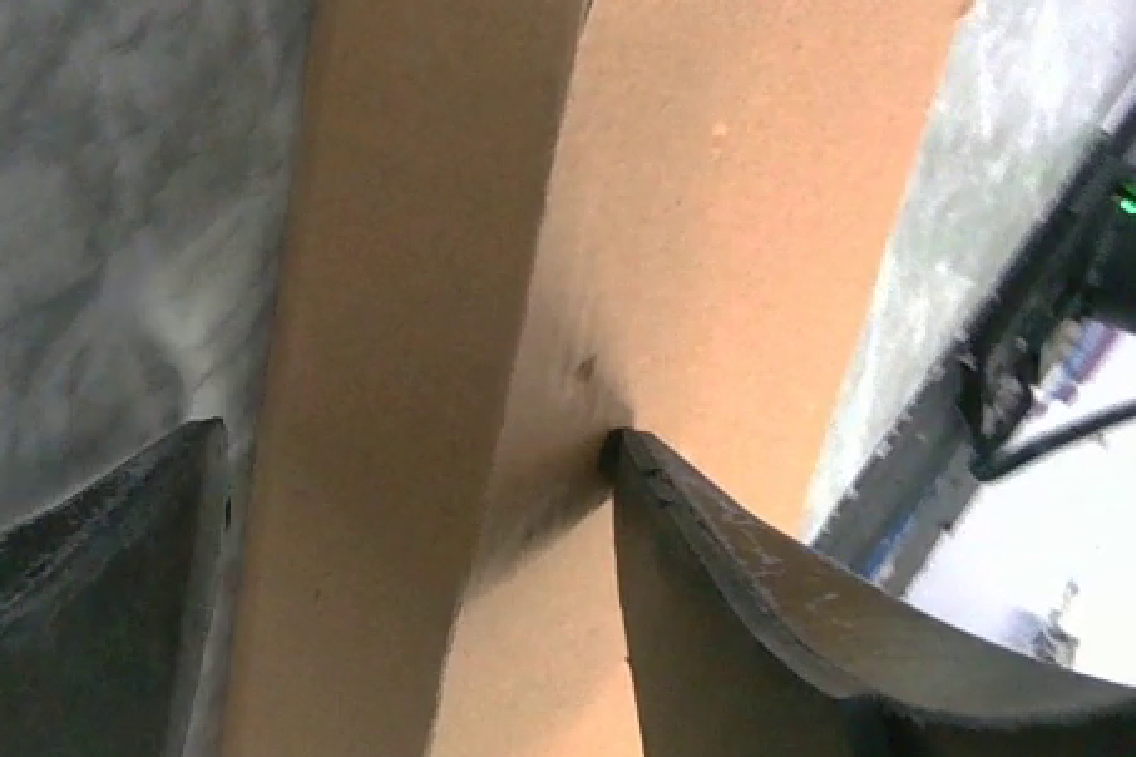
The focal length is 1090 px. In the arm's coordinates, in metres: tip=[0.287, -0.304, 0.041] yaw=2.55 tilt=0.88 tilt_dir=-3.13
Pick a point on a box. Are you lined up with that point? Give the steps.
Box: at (630, 61)
Going straight down, the gripper lands at: (416, 447)
Offset right in the image ≈ 0.010 m
Offset up in the image ≈ 0.055 m
Image right, in the arm's axes = (cos(yaw), sin(yaw)) = (cos(2.55), sin(2.55)) = (-0.830, 0.558)
Image up, in the arm's axes = (-sin(yaw), cos(yaw)) = (-0.558, -0.830)
Move = offset right × image right + offset up × image up = 0.010 × (-0.830, 0.558) + 0.055 × (-0.558, -0.830) = (-0.039, -0.040) m
Goal = tip + move = (0.287, -0.304) + (-0.039, -0.040) = (0.248, -0.344) m
Distance to move = √((-0.039)² + (-0.040)²) = 0.056 m
Lined up (within 0.02 m)? 0.056 ≥ 0.02, so no
